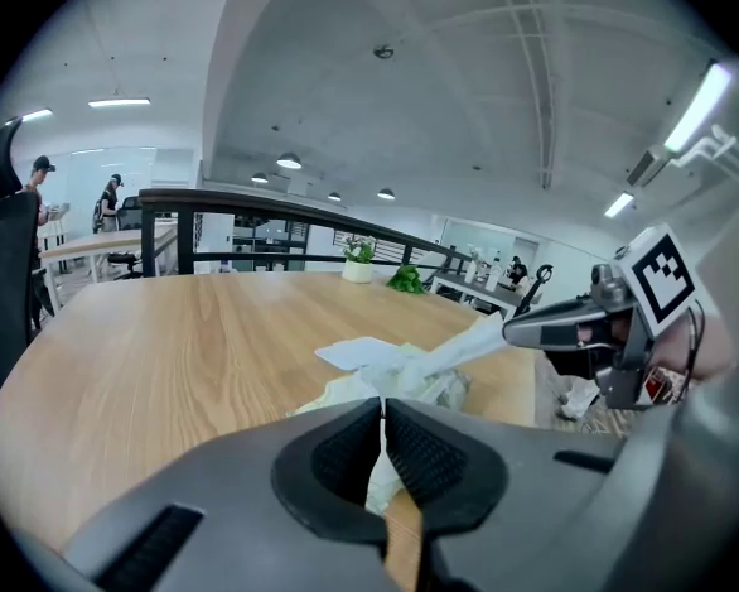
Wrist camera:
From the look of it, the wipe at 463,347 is 187 mm from the camera.
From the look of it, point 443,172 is 4551 mm from the camera.
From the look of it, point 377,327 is 408 mm from the camera.
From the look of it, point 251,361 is 229 mm from the camera.
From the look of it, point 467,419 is 66 mm from the camera.
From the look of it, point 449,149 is 3555 mm from the camera.
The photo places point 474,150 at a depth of 3285 mm.
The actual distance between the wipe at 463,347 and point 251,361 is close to 267 mm.
